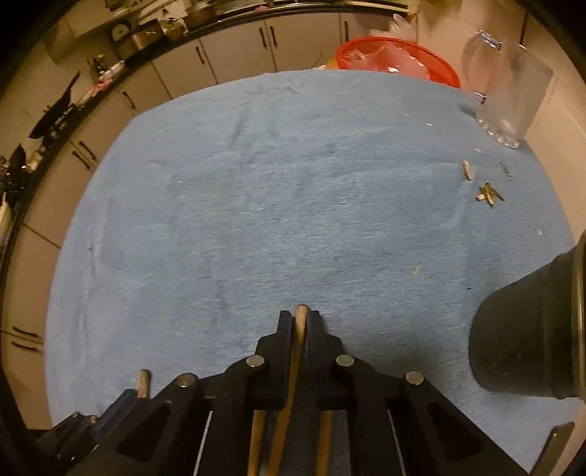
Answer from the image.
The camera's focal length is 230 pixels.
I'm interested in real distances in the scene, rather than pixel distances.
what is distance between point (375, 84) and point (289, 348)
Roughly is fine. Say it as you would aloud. three hundred thirteen millimetres
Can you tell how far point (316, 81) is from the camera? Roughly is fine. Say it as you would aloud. two hundred twenty-nine millimetres
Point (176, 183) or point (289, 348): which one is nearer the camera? point (289, 348)
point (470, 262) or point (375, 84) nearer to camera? point (470, 262)
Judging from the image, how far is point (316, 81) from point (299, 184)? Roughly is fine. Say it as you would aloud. one hundred ninety-two millimetres
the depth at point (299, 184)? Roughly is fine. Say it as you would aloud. one hundred sixty-three millimetres
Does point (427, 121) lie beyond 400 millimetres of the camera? no
